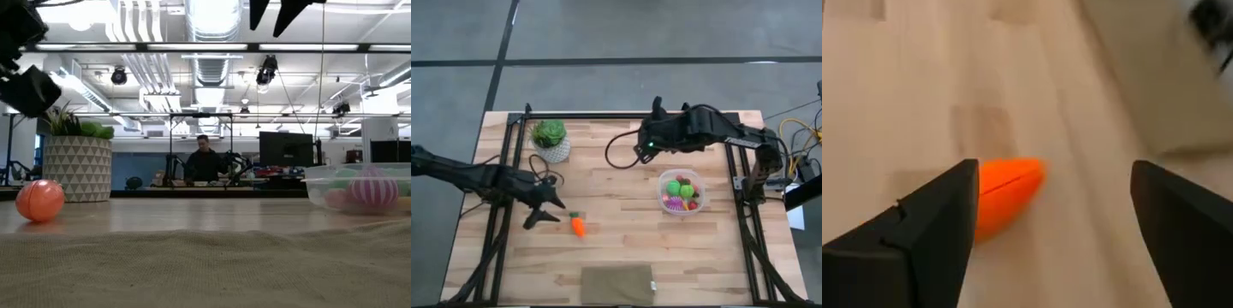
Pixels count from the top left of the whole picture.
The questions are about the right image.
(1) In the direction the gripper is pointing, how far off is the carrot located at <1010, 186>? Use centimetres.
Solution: Approximately 11.6 cm.
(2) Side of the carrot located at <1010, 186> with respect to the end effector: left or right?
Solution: Left.
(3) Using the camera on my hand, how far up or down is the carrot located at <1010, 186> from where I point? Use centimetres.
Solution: Roughly 7.5 cm down.
